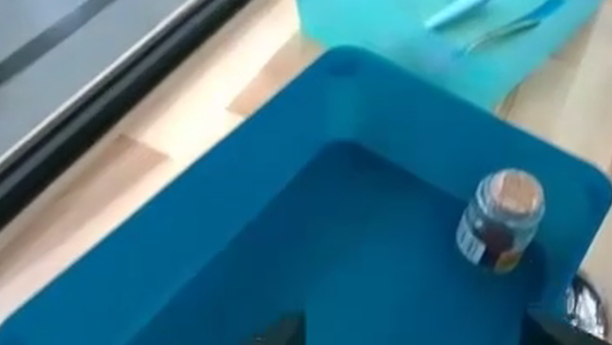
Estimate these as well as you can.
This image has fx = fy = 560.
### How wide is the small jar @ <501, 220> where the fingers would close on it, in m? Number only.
0.039

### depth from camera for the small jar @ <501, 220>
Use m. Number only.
0.295

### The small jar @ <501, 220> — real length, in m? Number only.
0.058

